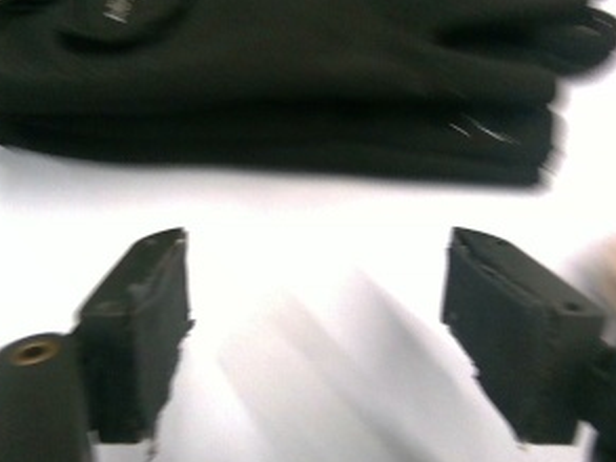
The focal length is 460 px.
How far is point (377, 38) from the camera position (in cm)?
14.1

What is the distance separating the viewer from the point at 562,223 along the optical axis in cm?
14.2

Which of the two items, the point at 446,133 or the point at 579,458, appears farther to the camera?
the point at 446,133

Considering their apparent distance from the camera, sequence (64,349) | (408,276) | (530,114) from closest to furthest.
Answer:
(64,349)
(408,276)
(530,114)

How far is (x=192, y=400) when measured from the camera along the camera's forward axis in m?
0.110

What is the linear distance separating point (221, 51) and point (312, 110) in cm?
3.2

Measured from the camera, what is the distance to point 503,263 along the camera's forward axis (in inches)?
3.08

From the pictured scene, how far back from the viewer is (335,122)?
0.472 ft

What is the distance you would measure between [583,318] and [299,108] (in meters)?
0.102

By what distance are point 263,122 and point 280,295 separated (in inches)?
2.17

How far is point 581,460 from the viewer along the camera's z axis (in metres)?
0.105

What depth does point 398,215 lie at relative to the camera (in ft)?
0.460

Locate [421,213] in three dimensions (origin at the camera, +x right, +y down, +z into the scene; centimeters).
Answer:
(3.4, -0.5, 14.1)

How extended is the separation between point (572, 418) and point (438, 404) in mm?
48

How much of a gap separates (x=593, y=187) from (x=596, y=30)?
0.209 ft

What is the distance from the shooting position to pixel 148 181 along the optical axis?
0.144 metres

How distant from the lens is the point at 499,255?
0.270 ft

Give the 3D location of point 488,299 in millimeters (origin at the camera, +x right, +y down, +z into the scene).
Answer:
(29, 11, 76)

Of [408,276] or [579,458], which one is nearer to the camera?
[579,458]

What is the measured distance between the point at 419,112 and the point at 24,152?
0.130 meters

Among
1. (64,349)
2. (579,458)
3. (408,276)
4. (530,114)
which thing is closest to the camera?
(64,349)

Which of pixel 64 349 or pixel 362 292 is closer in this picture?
pixel 64 349

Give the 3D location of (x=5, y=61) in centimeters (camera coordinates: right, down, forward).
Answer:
(-9.2, -5.2, 13.3)
